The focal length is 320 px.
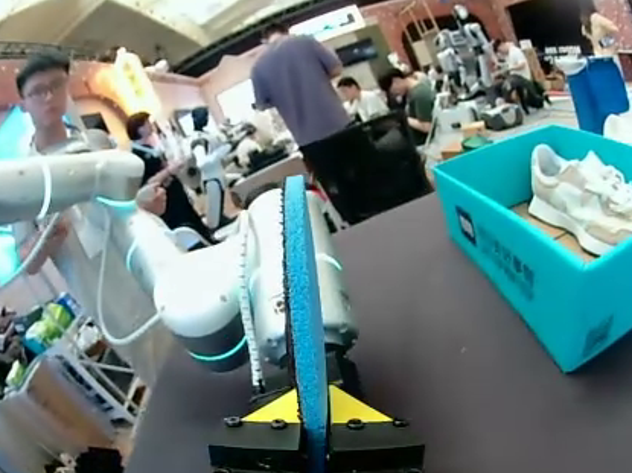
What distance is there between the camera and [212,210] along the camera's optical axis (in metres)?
3.18

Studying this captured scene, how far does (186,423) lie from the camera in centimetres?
41.8

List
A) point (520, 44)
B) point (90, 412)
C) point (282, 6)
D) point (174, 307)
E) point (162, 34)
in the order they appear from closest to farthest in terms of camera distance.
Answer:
1. point (174, 307)
2. point (90, 412)
3. point (520, 44)
4. point (162, 34)
5. point (282, 6)

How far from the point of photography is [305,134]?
73.81 inches

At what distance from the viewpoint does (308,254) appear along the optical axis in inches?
3.99

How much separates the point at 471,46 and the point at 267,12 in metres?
4.64

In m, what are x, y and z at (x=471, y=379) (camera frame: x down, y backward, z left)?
(0.155, -0.300, -0.174)

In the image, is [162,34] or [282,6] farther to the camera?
[282,6]

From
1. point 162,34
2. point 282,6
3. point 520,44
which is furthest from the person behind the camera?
point 282,6

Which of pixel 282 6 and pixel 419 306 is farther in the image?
pixel 282 6

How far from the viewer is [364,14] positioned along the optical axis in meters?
5.66

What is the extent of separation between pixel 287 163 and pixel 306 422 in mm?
2481

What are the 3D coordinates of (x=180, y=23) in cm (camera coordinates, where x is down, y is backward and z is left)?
(-457.9, -522.9, 280.7)

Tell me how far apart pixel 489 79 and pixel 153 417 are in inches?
181.33

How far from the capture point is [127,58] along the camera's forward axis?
3.93 m

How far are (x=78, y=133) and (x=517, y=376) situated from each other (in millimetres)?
1239

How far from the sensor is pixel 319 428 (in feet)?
0.27

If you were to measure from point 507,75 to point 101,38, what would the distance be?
6563mm

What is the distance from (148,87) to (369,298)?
5.23 metres

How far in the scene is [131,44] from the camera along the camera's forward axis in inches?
190.65

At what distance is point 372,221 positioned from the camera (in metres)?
0.77

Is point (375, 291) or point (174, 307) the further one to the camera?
point (375, 291)

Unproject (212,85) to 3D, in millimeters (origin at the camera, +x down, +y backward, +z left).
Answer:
(-3457, -6436, 2311)
